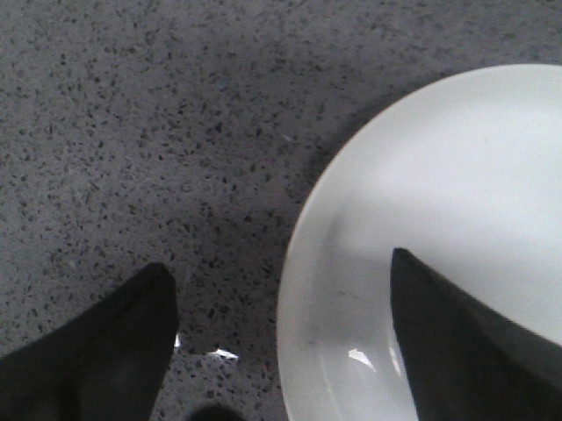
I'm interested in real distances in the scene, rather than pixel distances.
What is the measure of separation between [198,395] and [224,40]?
137 millimetres

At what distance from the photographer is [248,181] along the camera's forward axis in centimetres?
16.9

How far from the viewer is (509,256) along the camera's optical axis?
0.544 ft

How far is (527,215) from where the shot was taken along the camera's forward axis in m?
0.168

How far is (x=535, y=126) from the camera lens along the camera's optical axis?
0.169m

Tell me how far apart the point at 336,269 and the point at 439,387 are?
0.078 metres

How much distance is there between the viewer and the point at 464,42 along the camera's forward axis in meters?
0.177

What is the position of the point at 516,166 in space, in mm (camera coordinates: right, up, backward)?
(92, 10, -170)

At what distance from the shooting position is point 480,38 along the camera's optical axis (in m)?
0.177

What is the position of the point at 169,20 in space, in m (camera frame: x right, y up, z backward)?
(-0.045, 0.069, -0.176)

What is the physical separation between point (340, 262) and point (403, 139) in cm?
5.2

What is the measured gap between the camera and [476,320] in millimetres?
80

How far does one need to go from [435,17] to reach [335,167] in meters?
0.082

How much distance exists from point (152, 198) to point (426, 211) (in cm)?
10.6

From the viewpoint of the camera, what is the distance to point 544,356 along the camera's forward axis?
0.069 m

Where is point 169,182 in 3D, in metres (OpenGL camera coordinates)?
(-0.044, 0.003, -0.168)

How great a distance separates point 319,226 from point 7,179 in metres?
0.122

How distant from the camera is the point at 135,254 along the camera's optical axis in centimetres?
16.5
